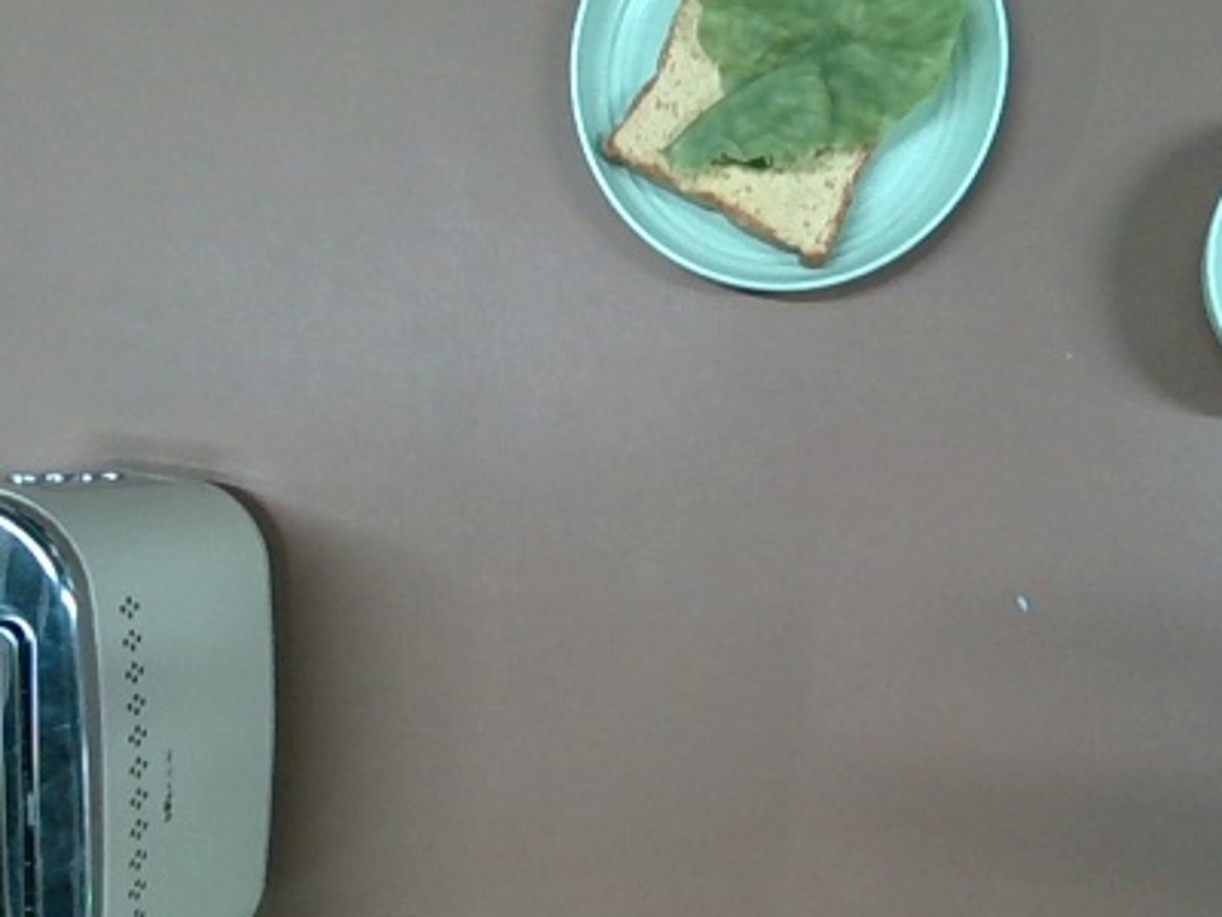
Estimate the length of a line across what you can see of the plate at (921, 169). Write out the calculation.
True span: about 19.9 cm
Edge pixels: (572, 81), (1006, 81)
Span in the image = 1006 - 572 = 434 px
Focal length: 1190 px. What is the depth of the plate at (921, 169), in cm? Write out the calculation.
Distance = focal length * true span / span in the image = 1190 * 19.9 / 434 = 54.6 cm
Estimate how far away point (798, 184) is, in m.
0.54
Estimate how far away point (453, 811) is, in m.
0.62
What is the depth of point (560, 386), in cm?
58.5
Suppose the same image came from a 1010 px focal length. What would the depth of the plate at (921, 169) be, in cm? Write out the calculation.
Distance = focal length * true span / span in the image = 1010 * 19.9 / 434 = 46.3 cm
